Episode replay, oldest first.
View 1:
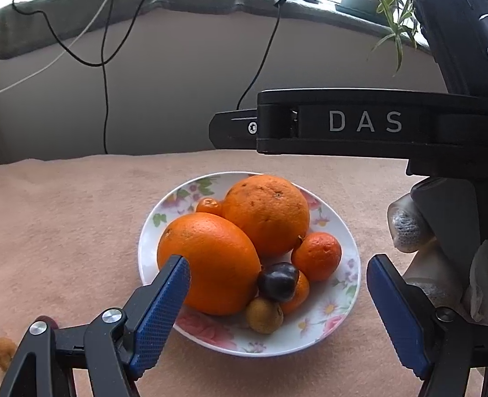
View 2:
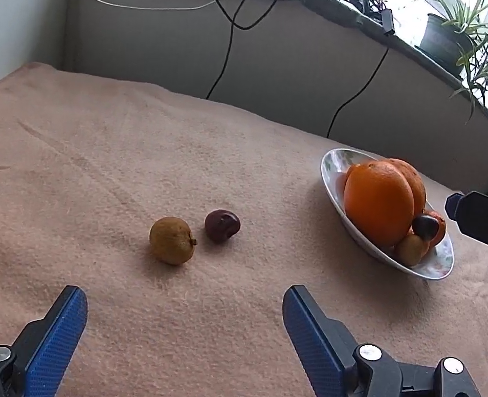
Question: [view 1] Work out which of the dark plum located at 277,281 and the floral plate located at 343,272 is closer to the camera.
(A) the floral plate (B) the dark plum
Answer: (B) the dark plum

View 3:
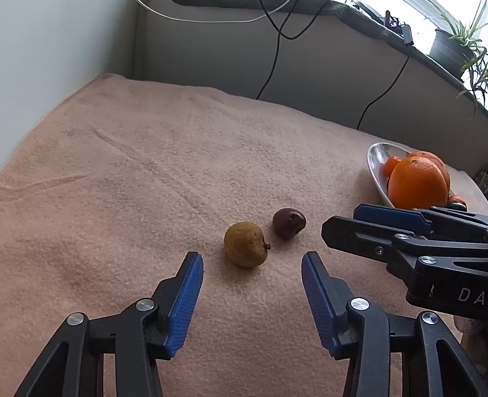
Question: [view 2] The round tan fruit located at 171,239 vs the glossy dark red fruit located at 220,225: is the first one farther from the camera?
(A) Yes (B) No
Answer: (B) No

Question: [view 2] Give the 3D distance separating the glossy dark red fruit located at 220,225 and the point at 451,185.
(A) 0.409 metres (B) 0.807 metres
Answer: (B) 0.807 metres

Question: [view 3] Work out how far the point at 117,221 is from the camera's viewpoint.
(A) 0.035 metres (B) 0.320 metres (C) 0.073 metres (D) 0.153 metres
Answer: (D) 0.153 metres

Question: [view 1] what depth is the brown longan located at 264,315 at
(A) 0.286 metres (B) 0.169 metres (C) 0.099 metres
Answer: (B) 0.169 metres

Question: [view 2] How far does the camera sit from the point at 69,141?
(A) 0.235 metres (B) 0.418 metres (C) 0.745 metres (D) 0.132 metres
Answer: (A) 0.235 metres

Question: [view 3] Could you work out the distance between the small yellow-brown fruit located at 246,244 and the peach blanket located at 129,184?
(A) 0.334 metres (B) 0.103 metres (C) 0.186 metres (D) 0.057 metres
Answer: (B) 0.103 metres

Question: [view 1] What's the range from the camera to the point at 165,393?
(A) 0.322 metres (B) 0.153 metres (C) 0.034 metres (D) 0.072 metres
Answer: (B) 0.153 metres

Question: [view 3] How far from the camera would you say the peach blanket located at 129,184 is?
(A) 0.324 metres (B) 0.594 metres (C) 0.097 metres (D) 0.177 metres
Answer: (D) 0.177 metres

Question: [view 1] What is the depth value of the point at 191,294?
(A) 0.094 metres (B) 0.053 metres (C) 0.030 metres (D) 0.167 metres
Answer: (D) 0.167 metres

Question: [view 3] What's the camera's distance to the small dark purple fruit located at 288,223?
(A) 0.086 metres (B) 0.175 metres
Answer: (B) 0.175 metres

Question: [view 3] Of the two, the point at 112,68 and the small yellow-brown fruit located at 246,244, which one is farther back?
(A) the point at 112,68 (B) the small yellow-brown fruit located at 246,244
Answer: (A) the point at 112,68

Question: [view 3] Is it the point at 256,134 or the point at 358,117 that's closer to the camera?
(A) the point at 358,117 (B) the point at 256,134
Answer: (B) the point at 256,134

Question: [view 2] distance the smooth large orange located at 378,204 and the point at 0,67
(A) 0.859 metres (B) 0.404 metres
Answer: (B) 0.404 metres

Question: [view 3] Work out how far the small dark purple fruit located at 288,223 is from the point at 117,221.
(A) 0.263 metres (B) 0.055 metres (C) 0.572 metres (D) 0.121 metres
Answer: (D) 0.121 metres

